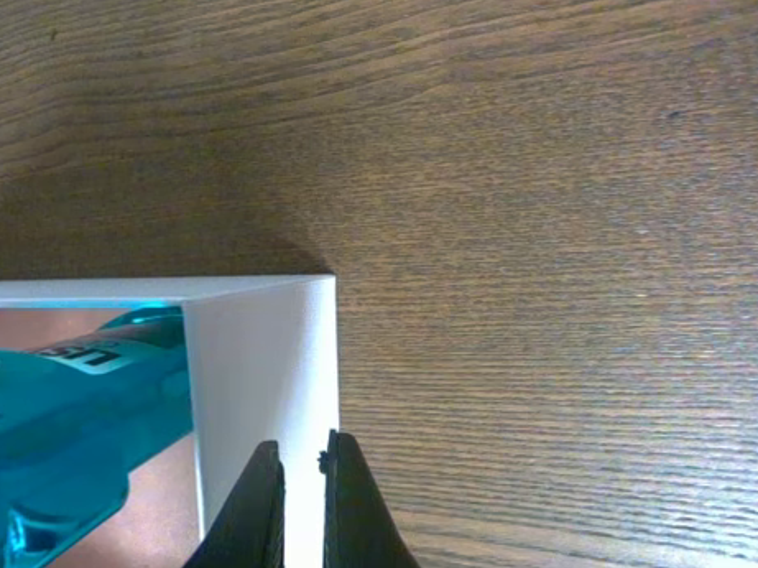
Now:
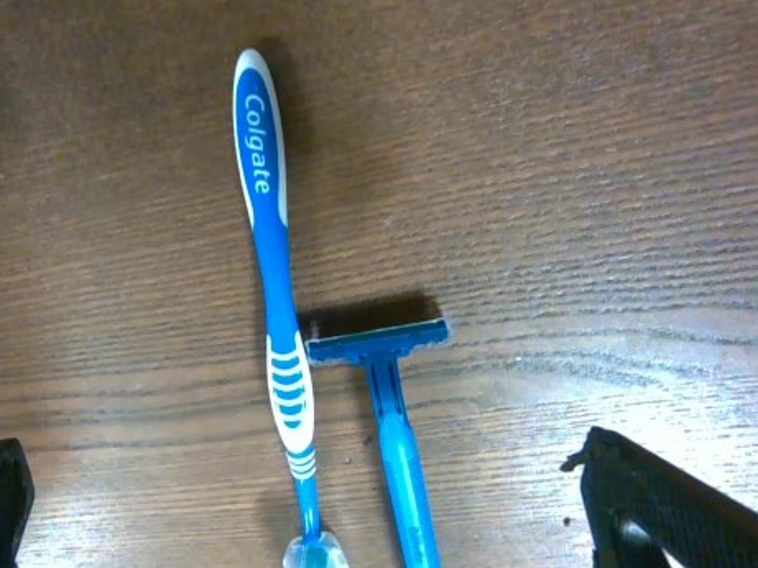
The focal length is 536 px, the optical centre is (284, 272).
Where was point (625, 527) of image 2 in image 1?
on the gripper
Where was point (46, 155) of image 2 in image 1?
[718, 280]
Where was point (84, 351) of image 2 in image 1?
[695, 517]
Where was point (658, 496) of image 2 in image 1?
on the gripper
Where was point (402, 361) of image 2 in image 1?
out of view
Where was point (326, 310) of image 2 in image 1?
out of view
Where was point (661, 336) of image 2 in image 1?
out of view
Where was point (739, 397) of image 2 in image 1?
out of view
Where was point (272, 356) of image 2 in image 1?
out of view
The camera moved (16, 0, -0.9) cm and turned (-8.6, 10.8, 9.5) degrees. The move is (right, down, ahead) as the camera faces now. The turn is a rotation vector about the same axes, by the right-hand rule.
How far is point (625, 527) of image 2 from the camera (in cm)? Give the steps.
Same point in image 1: it moves with the camera, so can't triangulate
Depth by eye ≈ 7.6 cm
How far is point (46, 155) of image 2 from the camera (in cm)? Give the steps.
Same point in image 1: (718, 280)
Lens distortion: small
Corrected for the turn = (718, 280) rotated by (8.6, -10.8, -9.5) degrees = (567, 146)
Shift in x = 567 - 46 = 521 px
Pixels from centre = 567 - 284 = 283 px
Depth = (focal length * move right - pixels from centre * move ahead) / shift = (536 * 16 - 283 * (-0.9)) / 521 = (8576 - (-254.7)) / 521 = 8830.7 / 521 = 16.9 cm
